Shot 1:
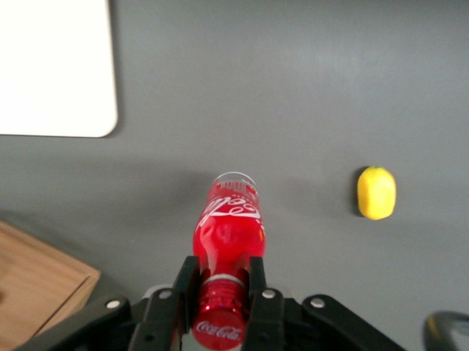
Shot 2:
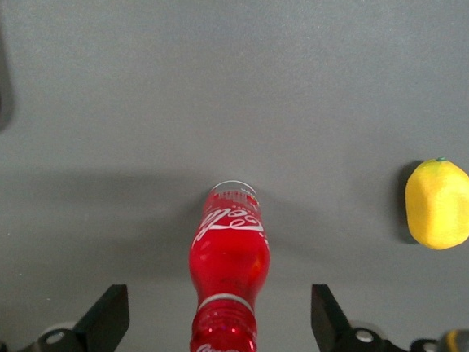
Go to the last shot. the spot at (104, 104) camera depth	283 millimeters
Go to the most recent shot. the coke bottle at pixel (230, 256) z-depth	166 millimeters
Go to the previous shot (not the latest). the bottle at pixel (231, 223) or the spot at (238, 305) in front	the spot at (238, 305)
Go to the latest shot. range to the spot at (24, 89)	280 millimeters
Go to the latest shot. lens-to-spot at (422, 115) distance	288 millimeters
